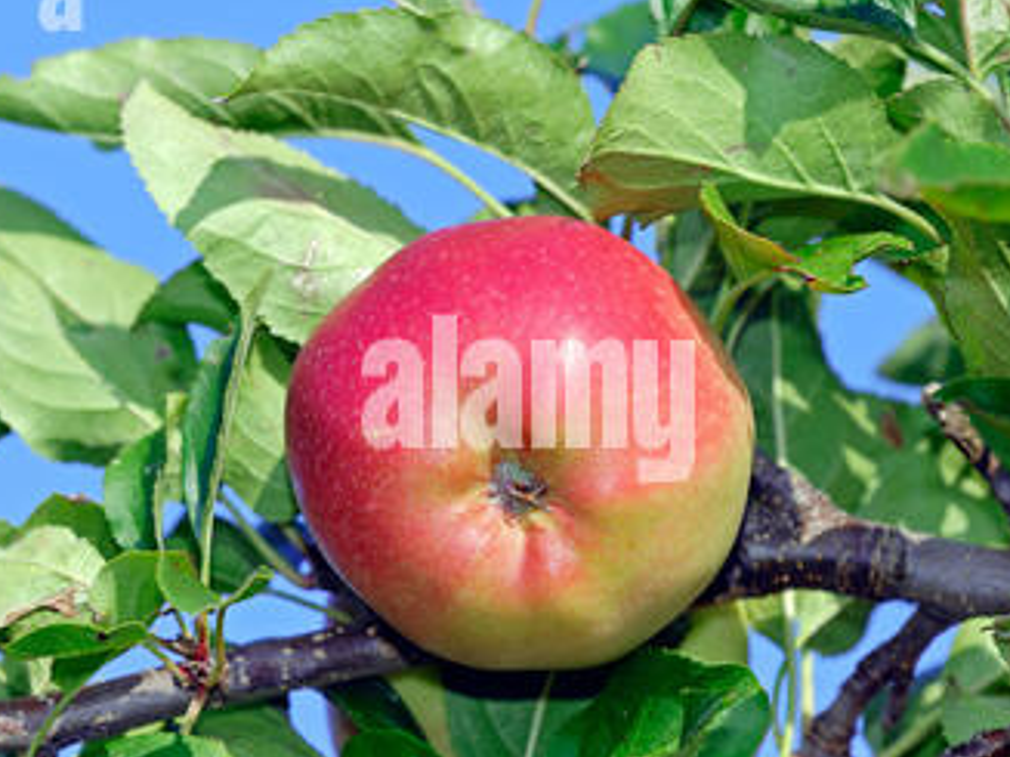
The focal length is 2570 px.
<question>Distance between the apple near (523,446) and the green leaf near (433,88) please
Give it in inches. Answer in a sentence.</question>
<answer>Going straight from the apple near (523,446) to the green leaf near (433,88) covers 2.8 inches.</answer>
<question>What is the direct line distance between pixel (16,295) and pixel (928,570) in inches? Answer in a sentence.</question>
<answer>Pixel (16,295) and pixel (928,570) sit about 7.6 inches from each other.</answer>
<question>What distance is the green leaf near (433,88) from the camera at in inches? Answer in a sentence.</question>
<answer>From the look of it, the green leaf near (433,88) is 17.6 inches from the camera.</answer>
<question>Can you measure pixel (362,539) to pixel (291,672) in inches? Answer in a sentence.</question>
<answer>The direct distance between pixel (362,539) and pixel (291,672) works out to 1.7 inches.</answer>
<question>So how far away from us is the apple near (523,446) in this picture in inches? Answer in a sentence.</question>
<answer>Looking through the camera, the apple near (523,446) is about 16.4 inches away.</answer>
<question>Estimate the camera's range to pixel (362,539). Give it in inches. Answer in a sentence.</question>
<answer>The photo places pixel (362,539) at a depth of 16.6 inches.</answer>
